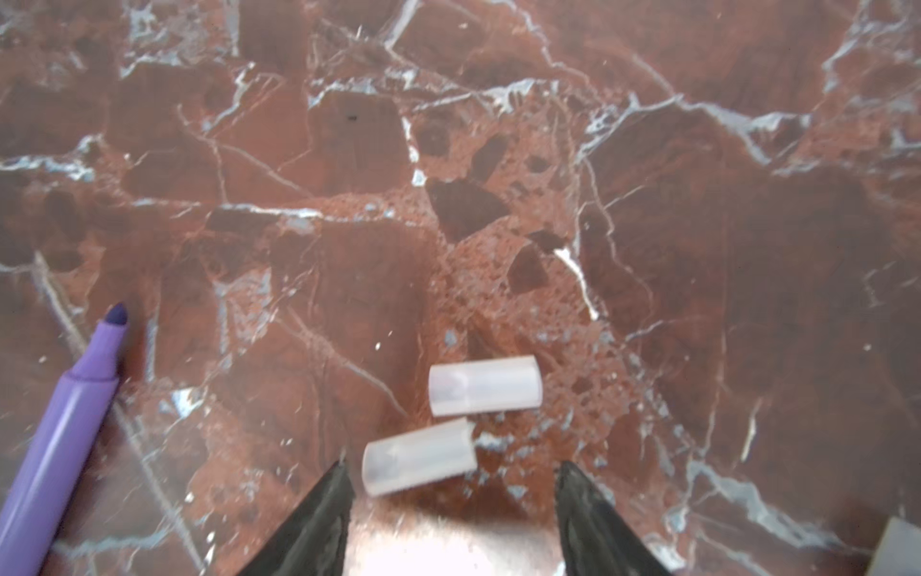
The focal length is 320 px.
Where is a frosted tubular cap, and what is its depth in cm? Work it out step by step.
Pixel: (484, 385)
Opposite edges: (429, 392), (541, 380)
Apparent size = √((541 - 429)² + (392 - 380)²) = 113 px
True size ≈ 3.8 cm
Depth = focal length × true size / apparent size = 320 × 3.8 / 113 = 10.8 cm
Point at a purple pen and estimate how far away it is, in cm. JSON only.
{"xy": [81, 399], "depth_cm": 11.6}
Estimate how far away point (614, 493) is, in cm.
10.9
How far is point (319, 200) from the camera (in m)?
0.129
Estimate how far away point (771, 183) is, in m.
0.116
